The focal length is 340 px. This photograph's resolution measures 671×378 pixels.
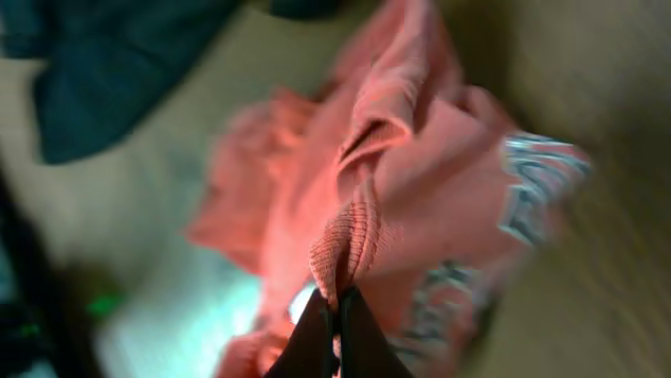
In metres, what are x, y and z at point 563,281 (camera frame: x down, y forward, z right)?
(0.064, 0.238, 0.159)

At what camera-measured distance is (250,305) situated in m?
0.278

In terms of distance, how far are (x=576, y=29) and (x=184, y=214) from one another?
33.5cm

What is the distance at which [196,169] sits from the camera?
0.294 metres

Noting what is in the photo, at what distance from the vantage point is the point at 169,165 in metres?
0.299

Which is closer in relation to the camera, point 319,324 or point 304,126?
point 319,324

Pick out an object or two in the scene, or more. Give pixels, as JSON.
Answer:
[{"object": "T-shirt", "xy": [421, 180]}]

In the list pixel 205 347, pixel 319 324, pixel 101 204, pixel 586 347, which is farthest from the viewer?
pixel 101 204

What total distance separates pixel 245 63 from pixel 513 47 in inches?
8.35

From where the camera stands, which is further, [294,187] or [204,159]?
[204,159]

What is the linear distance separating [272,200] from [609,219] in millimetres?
239

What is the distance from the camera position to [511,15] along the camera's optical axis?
9.97 inches

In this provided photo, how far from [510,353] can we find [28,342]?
38.4cm

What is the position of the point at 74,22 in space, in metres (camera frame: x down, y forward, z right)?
(-0.153, 0.310, -0.240)

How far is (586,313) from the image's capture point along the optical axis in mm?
234

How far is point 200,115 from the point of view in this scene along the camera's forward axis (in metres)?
0.296

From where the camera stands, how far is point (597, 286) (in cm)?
23.4

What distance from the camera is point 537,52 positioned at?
24.9 cm
